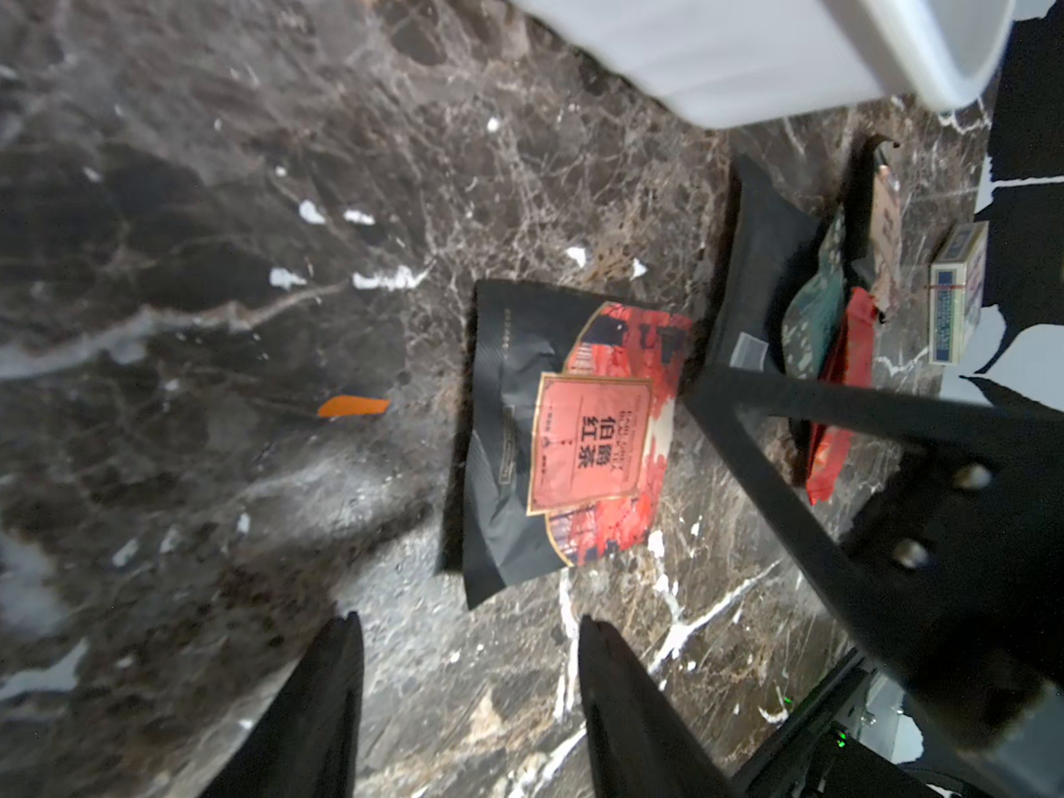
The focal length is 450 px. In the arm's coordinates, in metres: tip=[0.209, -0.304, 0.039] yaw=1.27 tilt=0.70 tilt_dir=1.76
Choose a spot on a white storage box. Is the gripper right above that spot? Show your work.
White storage box: pixel (739, 62)
Going straight down, the gripper lands at: (425, 585)
Offset right in the image ≈ 0.061 m
Offset up in the image ≈ 0.116 m
Image right, in the arm's axes = (cos(yaw), sin(yaw)) = (cos(1.27), sin(1.27)) = (0.296, 0.955)
Image up, in the arm's axes = (-sin(yaw), cos(yaw)) = (-0.955, 0.296)
Move = offset right * image right + offset up * image up = 0.061 * (0.296, 0.955) + 0.116 * (-0.955, 0.296) = (-0.093, 0.093) m
Target = tip + move = (0.209, -0.304) + (-0.093, 0.093) = (0.116, -0.211) m
Length of the move = sqrt((-0.093)^2 + 0.093^2) = 0.132 m
Lined up (within 0.02 m)? 0.132 >= 0.02, so no
